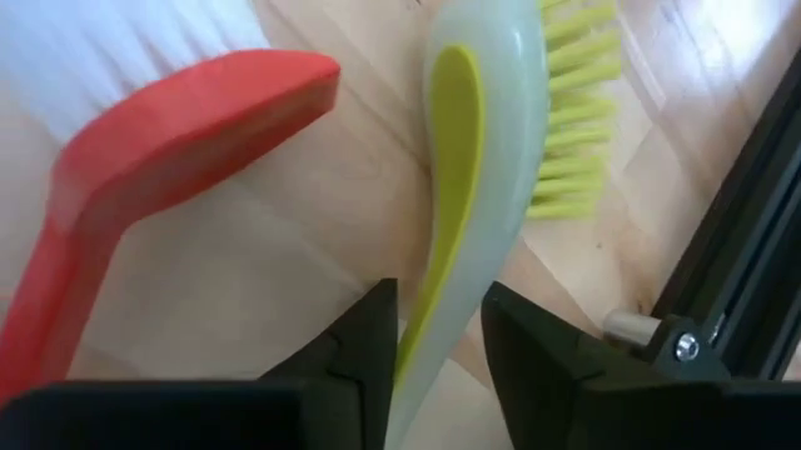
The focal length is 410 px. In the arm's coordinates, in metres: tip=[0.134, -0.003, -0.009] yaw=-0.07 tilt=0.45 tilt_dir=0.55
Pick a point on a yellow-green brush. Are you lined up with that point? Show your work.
Yellow-green brush: at (469, 188)
Spot straight below the gripper: (440, 295)
Gap right in the image ≈ -0.003 m
Gap up in the image ≈ 0.029 m
Image right, in the arm's axes = (cos(yaw), sin(yaw)) = (cos(-0.07), sin(-0.07)) = (0.998, -0.070)
Image up, in the arm's axes = (-sin(yaw), cos(yaw)) = (0.070, 0.998)
Move = gap right · image right + gap up · image up = -0.003 · (0.998, -0.070) + 0.029 · (0.070, 0.998) = (-0.001, 0.029) m
Goal = tip + move = (0.134, -0.003) + (-0.001, 0.029) = (0.133, 0.026) m
Length of the move = √((-0.001)² + 0.029²) = 0.029 m
Lined up (within 0.02 m)? 0.029 ≥ 0.02, so no
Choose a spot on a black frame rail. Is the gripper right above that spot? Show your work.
Black frame rail: at (739, 238)
Spot straight below the gripper: (440, 295)
Gap right in the image ≈ 0.137 m
Gap up in the image ≈ 0.009 m
Image right, in the arm's axes = (cos(yaw), sin(yaw)) = (cos(-0.07), sin(-0.07)) = (0.998, -0.070)
Image up, in the arm's axes = (-sin(yaw), cos(yaw)) = (0.070, 0.998)
Move = gap right · image right + gap up · image up = 0.137 · (0.998, -0.070) + 0.009 · (0.070, 0.998) = (0.137, -0.001) m
Goal = tip + move = (0.134, -0.003) + (0.137, -0.001) = (0.271, -0.004) m
Length of the move = √(0.137² + (-0.001)²) = 0.137 m
Lined up (within 0.02 m)? 0.137 ≥ 0.02, so no
